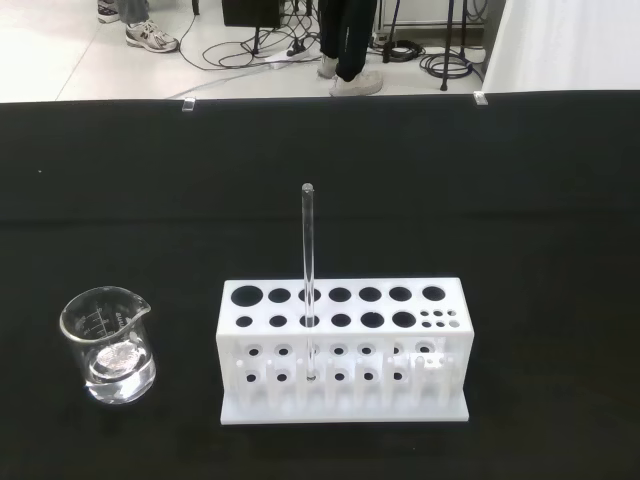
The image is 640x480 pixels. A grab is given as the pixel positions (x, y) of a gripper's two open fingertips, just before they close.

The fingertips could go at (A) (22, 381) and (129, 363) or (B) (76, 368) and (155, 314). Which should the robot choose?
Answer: B

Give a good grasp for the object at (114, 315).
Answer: [[60, 351], [159, 315]]

